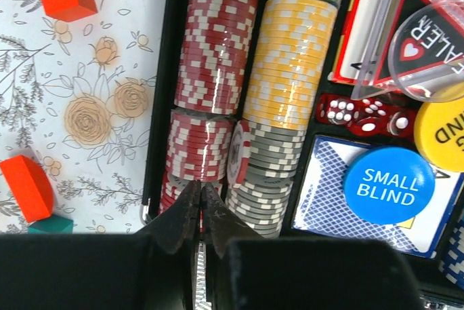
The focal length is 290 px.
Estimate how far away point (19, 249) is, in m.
0.033
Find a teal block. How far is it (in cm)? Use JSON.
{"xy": [56, 224], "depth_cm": 24.1}
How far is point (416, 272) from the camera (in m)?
0.182
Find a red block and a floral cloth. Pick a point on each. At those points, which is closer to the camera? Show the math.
Red block: pixel (68, 1), depth ≈ 18.5 cm
Floral cloth: pixel (50, 79), depth ≈ 22.6 cm
Comparison: 18.5 < 22.6
Closer to the camera: red block
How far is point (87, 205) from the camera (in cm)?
24.7
